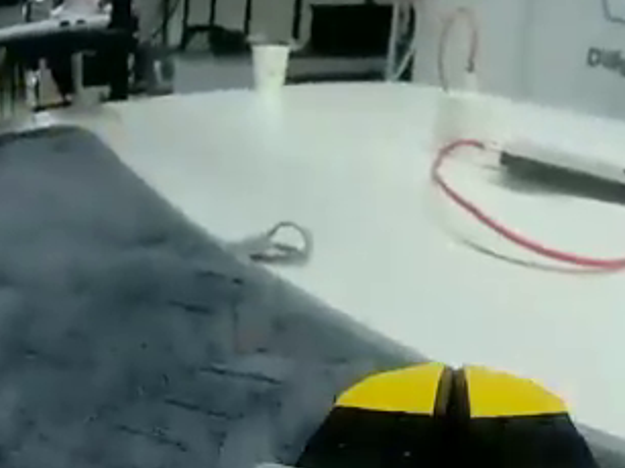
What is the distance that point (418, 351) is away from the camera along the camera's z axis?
140 mm

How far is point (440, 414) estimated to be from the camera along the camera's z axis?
89mm

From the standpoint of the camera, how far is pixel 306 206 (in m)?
0.26

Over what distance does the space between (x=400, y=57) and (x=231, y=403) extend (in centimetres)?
246.8

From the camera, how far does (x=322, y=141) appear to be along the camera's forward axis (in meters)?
0.41

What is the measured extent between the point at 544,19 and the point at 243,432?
2.38 m

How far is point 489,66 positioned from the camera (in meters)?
2.06

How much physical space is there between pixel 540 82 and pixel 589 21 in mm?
435

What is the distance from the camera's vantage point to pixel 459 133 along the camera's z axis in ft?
1.34

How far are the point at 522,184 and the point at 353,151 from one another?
152mm

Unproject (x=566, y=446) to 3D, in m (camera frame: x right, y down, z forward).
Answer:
(0.043, 0.042, 0.064)

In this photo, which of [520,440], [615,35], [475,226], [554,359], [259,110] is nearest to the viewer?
[520,440]

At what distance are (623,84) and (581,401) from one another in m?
2.23

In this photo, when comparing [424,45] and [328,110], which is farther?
[424,45]

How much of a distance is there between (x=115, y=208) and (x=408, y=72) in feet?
7.94

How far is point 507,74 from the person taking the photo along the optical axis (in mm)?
2011

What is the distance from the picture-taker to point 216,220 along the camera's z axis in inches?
9.30

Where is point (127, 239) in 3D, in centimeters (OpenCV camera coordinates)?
(-9.5, 0.5, 20.5)

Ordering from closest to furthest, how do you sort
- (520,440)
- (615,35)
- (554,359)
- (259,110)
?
(520,440), (554,359), (259,110), (615,35)

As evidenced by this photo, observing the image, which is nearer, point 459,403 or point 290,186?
point 459,403

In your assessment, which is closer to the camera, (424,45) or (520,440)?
(520,440)

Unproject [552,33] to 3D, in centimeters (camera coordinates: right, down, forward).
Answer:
(120.7, -103.9, 179.7)

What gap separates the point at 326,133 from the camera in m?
0.44
